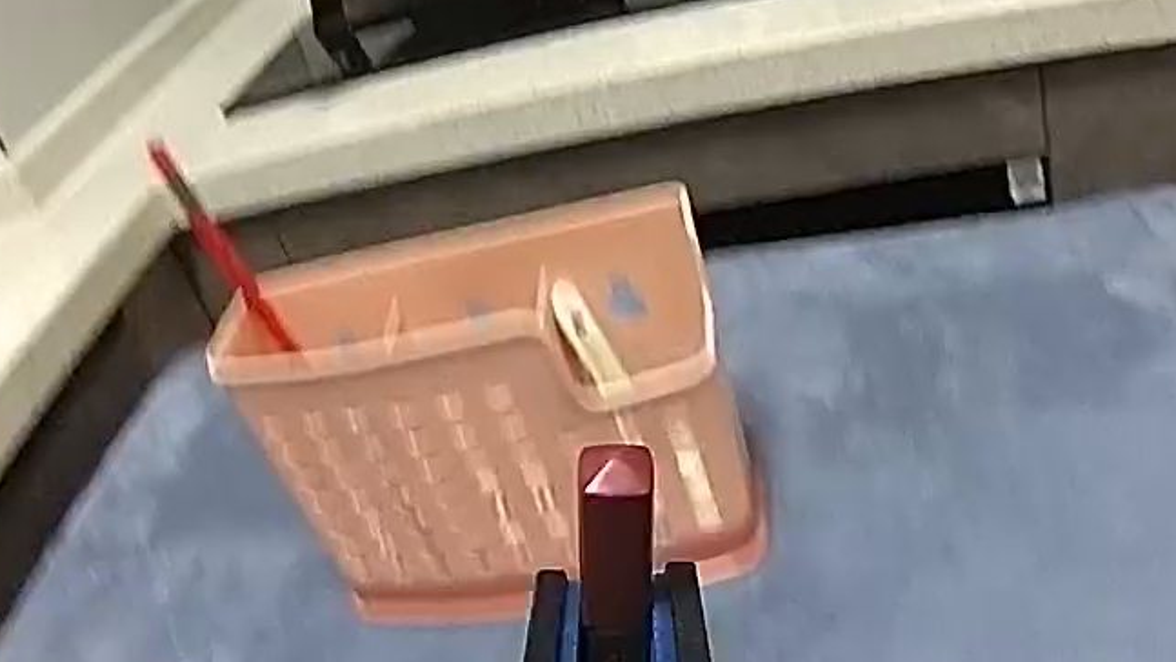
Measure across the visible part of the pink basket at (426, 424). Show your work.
Actual size ≈ 15.4 cm
Opposite edges: (439, 235), (521, 601)
Apparent size = √((521 − 439)² + (601 − 235)²) = 375 px
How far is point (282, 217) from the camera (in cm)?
86.0
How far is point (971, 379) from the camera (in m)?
0.502
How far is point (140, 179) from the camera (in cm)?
86.2
